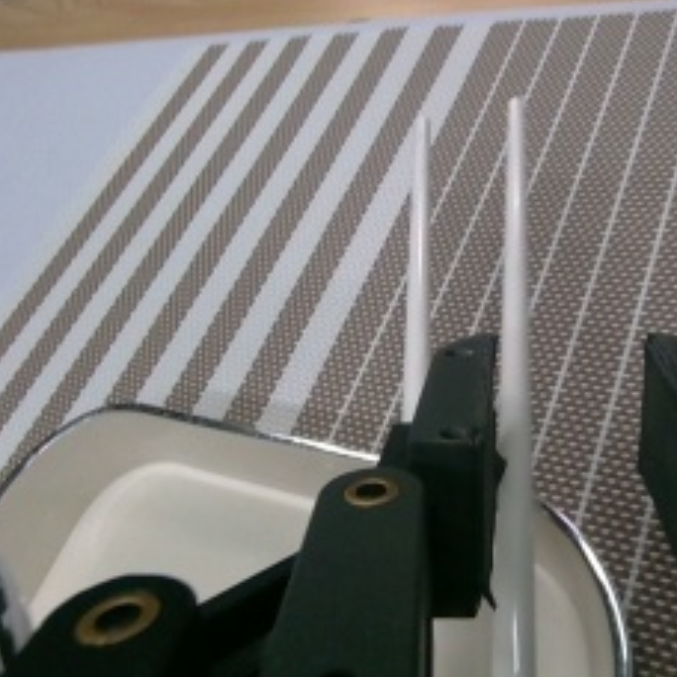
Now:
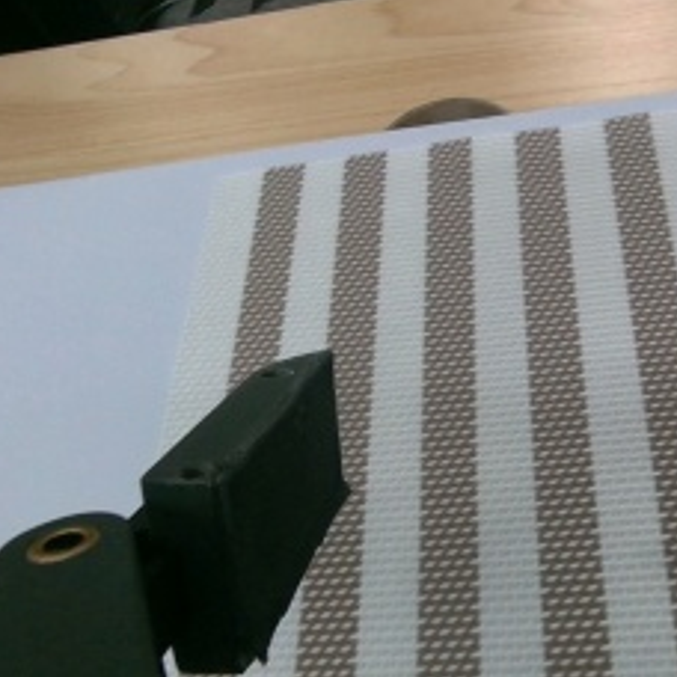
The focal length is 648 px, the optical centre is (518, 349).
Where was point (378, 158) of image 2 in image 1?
[263, 44]
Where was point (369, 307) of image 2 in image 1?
[208, 125]
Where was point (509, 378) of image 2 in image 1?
[241, 170]
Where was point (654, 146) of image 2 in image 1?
[398, 49]
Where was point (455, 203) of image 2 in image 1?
[281, 73]
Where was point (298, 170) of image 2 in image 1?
[224, 48]
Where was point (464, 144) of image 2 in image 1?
[308, 39]
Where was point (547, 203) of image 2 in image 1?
[322, 78]
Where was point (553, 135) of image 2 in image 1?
[354, 38]
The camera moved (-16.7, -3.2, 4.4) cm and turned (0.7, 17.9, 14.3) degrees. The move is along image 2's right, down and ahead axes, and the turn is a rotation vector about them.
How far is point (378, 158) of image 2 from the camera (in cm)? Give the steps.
Same point in image 1: (263, 44)
Lens distortion: small
Corrected for the turn = (263, 44) rotated by (-0.7, -17.9, -14.3) degrees = (-99, 103)
Disparity in x = -99 - 378 = -477 px
Pixels from centre = -99 - 518 = -617 px
Depth = (focal length * move right - pixels from centre * move ahead) / disparity = (648 * (-16.7) - (-617) * 4.4) / (-477) = (-10821.6 - (-2714.8)) / (-477) = -8106.8 / (-477) = 17.0 cm
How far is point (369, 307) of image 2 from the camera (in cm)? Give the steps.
Same point in image 1: (208, 125)
Lens distortion: small
Corrected for the turn = (208, 125) rotated by (-0.7, -17.9, -14.3) degrees = (-156, 211)
Disparity in x = -156 - 369 = -525 px
Pixels from centre = -156 - 518 = -674 px
Depth = (focal length * move right - pixels from centre * move ahead) / disparity = (648 * (-16.7) - (-674) * 4.4) / (-525) = (-10821.6 - (-2965.6)) / (-525) = -7856 / (-525) = 15.0 cm
